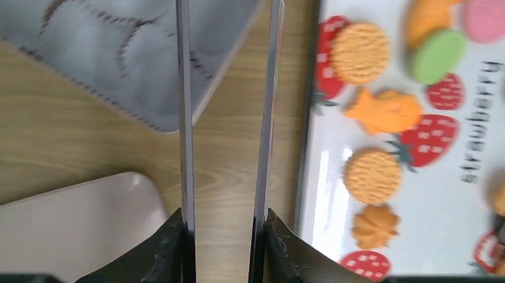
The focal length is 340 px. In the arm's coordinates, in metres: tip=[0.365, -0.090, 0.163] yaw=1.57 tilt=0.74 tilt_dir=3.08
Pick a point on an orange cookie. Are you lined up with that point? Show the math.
Orange cookie: pixel (360, 51)
Going straight down, the gripper lands at: (217, 171)
Error right in the picture ≈ 0.116 m
Error up in the picture ≈ 0.098 m
Picture right, in the arm's axes = (cos(yaw), sin(yaw)) = (cos(1.57), sin(1.57)) = (0.001, 1.000)
Picture up, in the arm's axes = (-sin(yaw), cos(yaw)) = (-1.000, 0.001)
Move = error right * picture right + error up * picture up = 0.116 * (0.001, 1.000) + 0.098 * (-1.000, 0.001) = (-0.098, 0.116) m
Goal = tip + move = (0.365, -0.090) + (-0.098, 0.116) = (0.267, 0.026) m
Distance to move = sqrt((-0.098)^2 + 0.116^2) = 0.152 m
Lined up (within 0.02 m)? 0.152 >= 0.02, so no
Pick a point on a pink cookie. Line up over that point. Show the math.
Pink cookie: pixel (484, 10)
Going straight down, the gripper lands at: (217, 171)
Error right in the picture ≈ 0.222 m
Error up in the picture ≈ 0.132 m
Picture right, in the arm's axes = (cos(yaw), sin(yaw)) = (cos(1.57), sin(1.57)) = (0.001, 1.000)
Picture up, in the arm's axes = (-sin(yaw), cos(yaw)) = (-1.000, 0.001)
Move = error right * picture right + error up * picture up = 0.222 * (0.001, 1.000) + 0.132 * (-1.000, 0.001) = (-0.132, 0.222) m
Goal = tip + move = (0.365, -0.090) + (-0.132, 0.222) = (0.233, 0.132) m
Distance to move = sqrt((-0.132)^2 + 0.222^2) = 0.258 m
Lined up before moving (within 0.02 m)? 0.258 >= 0.02, so no
